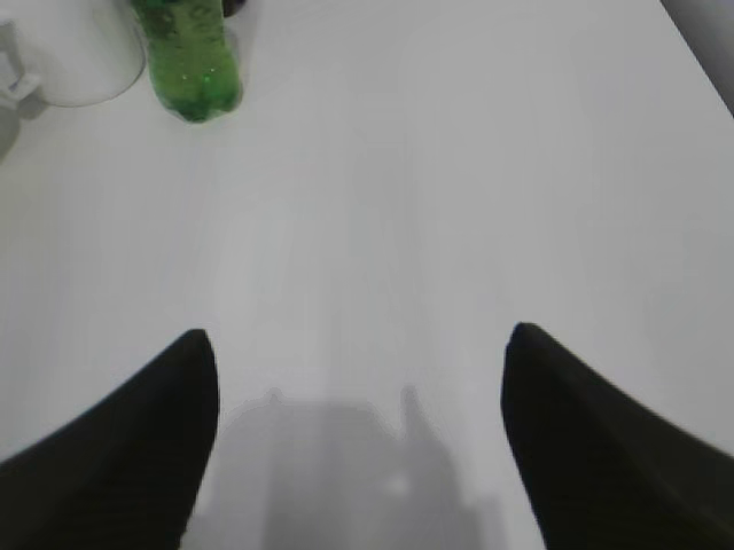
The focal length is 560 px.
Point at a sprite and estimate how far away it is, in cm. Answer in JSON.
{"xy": [189, 59], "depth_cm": 33.1}
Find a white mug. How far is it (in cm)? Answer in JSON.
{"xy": [63, 52], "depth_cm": 35.0}
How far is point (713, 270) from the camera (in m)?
0.31
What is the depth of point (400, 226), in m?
0.33
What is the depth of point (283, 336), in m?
0.29
